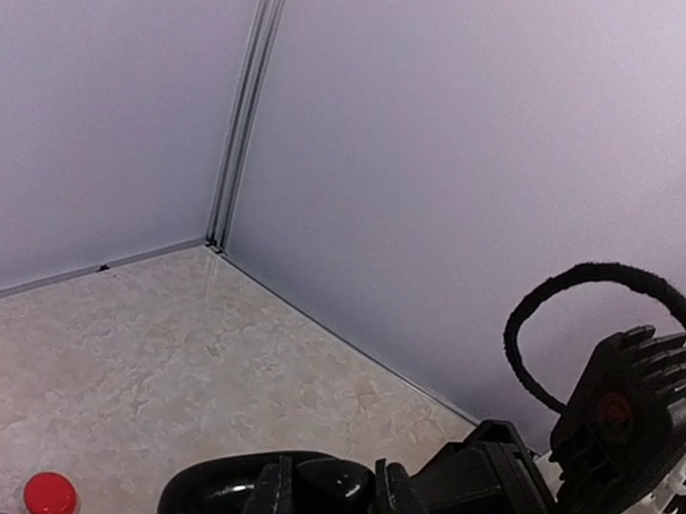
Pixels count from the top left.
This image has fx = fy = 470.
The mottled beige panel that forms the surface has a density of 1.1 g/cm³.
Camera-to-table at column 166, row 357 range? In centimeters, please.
Looks like 54.3 cm.
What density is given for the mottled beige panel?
1.1 g/cm³
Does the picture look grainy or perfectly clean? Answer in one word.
Grainy
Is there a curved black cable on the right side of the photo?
Yes, there is.
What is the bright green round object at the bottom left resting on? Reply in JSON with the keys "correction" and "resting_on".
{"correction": "The round object at the bottom left is red, not green", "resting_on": "the mottled beige surface"}
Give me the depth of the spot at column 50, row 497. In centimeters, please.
That's 31.0 cm.
